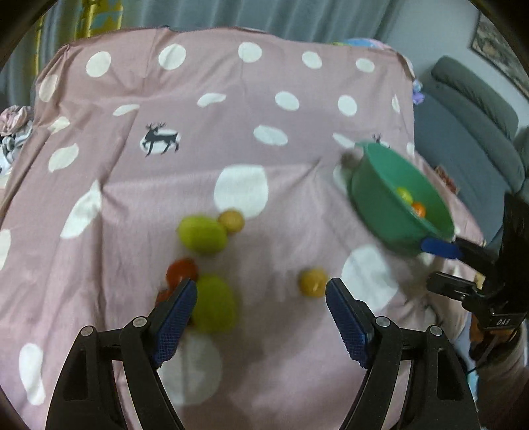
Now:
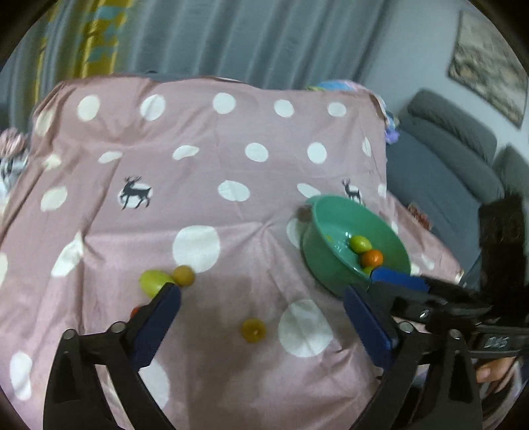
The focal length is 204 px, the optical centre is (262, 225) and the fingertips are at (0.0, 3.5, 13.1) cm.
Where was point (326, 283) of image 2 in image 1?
[382, 234]
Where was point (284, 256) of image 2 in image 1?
[339, 201]
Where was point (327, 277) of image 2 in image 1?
[385, 226]
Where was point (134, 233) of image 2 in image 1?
[165, 176]
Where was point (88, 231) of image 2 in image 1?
[107, 179]
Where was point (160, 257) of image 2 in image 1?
[199, 202]
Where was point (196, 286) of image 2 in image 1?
[246, 232]
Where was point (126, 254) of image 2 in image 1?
[156, 201]
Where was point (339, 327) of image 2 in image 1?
[402, 279]
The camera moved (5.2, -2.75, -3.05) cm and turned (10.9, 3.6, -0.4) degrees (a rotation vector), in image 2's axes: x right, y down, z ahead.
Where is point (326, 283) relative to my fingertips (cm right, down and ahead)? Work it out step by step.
In image 1: (382, 234)
Lens distortion: too large to triangulate
Depth by eye ≈ 28.0 cm
Right of the camera ≈ 9.4 cm
Down from the camera ≈ 8.5 cm
From the fingertips = (right, down, depth) - fingertips = (9.4, 8.5, 28.0) - (0.0, 3.5, 13.1) = (9.4, 5.0, 14.9) cm
Would the fingertips close on that exact spot? no
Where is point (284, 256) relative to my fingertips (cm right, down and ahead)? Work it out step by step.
In image 1: (339, 201)
Lens distortion: too large to triangulate
Depth by eye ≈ 27.9 cm
Right of the camera ≈ 3.0 cm
Down from the camera ≈ 4.4 cm
From the fingertips = (right, down, depth) - fingertips = (3.0, 4.4, 27.9) - (0.0, 3.5, 13.1) = (3.0, 0.9, 14.8) cm
Would the fingertips close on that exact spot? no
